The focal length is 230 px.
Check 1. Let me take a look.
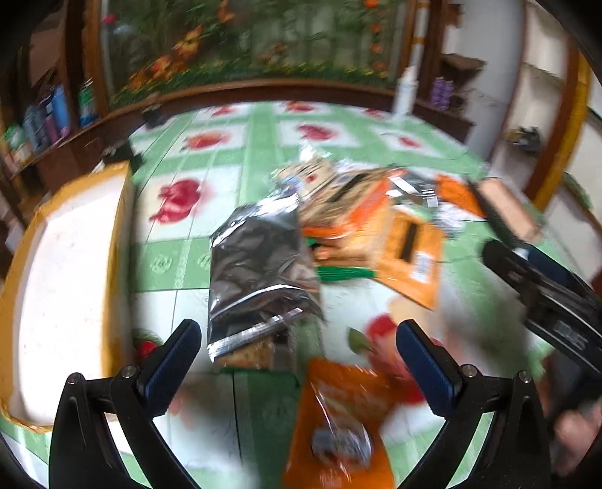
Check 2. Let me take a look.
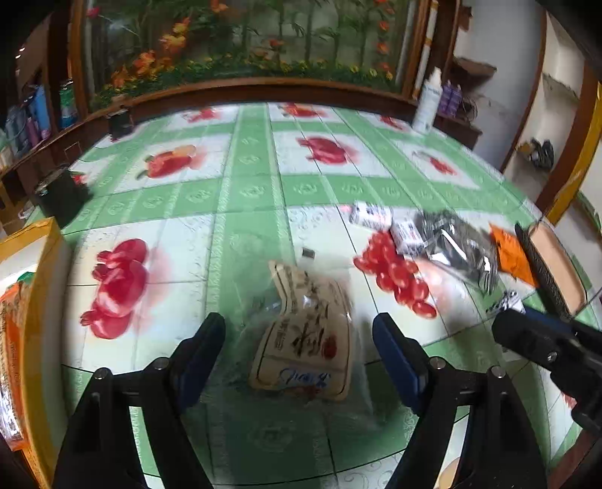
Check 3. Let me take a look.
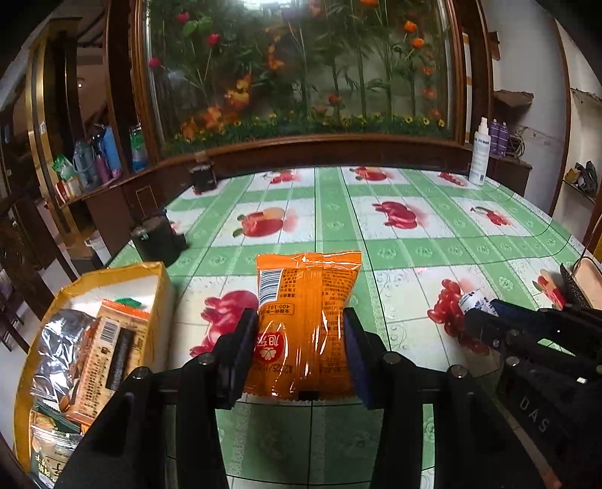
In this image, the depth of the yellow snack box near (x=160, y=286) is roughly 7.2 inches.
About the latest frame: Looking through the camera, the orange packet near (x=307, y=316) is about 4.2 inches away.
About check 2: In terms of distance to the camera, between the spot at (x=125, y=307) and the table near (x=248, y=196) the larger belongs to the table near (x=248, y=196).
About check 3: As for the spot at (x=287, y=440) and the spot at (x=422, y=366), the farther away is the spot at (x=422, y=366).
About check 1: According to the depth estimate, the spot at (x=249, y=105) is 20.8 inches from the camera.
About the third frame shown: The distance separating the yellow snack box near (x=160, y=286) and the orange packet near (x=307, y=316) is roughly 5.9 inches.
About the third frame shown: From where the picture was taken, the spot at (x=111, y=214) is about 43.3 inches away.
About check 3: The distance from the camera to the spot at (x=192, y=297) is 8.9 inches.
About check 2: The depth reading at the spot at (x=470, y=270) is 6.1 inches.
